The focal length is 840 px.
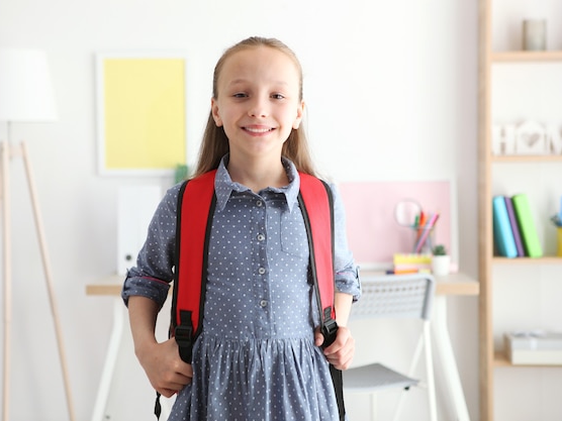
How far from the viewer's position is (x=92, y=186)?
3381mm

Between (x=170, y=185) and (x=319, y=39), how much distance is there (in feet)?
2.71

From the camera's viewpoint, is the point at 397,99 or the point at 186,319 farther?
the point at 397,99

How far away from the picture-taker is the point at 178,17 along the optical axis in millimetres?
3316

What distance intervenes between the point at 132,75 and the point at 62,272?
2.79 ft

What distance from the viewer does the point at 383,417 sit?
3377 millimetres

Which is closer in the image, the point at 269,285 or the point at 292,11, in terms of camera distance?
the point at 269,285

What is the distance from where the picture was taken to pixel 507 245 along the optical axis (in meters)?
3.11

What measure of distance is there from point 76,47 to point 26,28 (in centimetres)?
22

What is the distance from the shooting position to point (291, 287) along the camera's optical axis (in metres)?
1.35

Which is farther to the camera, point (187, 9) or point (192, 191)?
point (187, 9)

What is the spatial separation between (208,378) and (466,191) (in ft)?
7.21

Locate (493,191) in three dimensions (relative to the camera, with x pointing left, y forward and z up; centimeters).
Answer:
(-84, 330, 8)

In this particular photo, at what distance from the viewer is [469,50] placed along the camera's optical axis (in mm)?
3270

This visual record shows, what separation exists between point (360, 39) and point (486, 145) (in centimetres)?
66

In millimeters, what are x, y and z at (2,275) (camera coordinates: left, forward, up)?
(1142, 3428, -265)

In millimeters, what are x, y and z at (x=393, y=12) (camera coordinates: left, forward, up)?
(-443, 3289, 779)

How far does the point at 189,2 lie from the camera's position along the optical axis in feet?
10.9

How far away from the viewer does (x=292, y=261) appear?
1.36m

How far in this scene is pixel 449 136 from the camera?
3301mm

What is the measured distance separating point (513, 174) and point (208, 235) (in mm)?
2205
